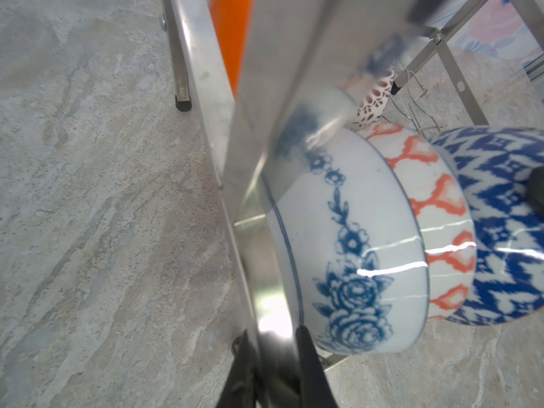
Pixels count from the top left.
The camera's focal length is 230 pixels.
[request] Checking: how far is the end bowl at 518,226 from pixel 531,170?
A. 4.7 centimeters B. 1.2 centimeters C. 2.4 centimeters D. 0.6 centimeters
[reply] C
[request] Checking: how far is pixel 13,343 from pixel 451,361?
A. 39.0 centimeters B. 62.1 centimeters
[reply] A
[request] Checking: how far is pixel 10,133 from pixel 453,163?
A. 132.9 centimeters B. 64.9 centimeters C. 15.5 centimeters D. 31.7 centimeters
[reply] D
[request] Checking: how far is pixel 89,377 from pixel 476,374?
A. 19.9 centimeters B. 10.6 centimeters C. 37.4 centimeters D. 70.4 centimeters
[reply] C
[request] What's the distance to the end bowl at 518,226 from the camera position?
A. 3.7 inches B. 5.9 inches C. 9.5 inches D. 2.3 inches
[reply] A
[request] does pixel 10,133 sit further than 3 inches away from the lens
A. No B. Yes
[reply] B
